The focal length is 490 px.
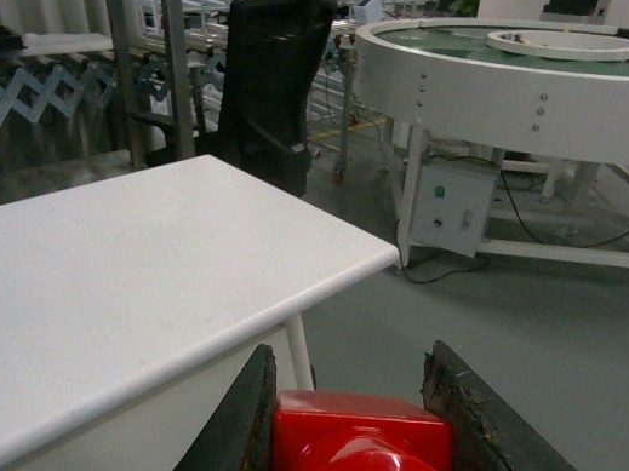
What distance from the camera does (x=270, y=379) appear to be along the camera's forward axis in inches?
3.35

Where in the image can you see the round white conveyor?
(515, 79)

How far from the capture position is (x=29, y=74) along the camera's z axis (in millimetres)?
1554

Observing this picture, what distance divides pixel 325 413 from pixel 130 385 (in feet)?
1.353

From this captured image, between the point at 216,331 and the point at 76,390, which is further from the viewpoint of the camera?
the point at 216,331

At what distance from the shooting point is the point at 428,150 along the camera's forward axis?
5.991 ft

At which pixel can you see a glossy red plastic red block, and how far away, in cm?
(364, 467), 6.8 cm

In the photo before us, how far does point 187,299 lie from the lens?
1.827 feet

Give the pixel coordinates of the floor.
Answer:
[539, 322]

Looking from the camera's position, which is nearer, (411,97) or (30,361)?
(30,361)

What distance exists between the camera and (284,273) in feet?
2.006

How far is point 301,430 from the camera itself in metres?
0.078

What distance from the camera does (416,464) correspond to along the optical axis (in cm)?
7.0

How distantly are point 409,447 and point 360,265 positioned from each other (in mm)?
556

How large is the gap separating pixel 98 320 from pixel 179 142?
860 mm

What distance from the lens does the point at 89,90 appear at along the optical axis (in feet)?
5.579

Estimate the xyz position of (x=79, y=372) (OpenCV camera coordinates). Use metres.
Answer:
(-0.221, 0.129, 0.446)

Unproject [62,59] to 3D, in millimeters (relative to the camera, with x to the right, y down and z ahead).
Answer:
(-874, -609, 1696)

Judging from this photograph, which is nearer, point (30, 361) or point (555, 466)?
point (555, 466)

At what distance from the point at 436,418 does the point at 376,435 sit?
0.59 inches
